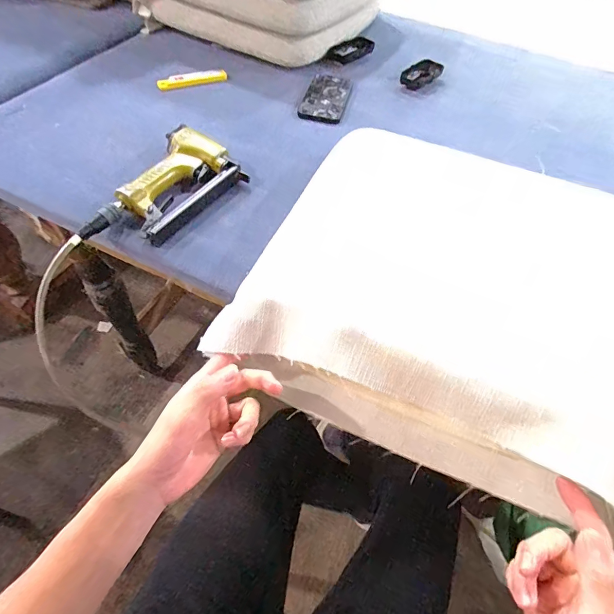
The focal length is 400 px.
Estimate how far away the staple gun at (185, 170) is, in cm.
59.0
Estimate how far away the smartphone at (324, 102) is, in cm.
77.7
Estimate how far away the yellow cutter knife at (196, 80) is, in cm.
78.9
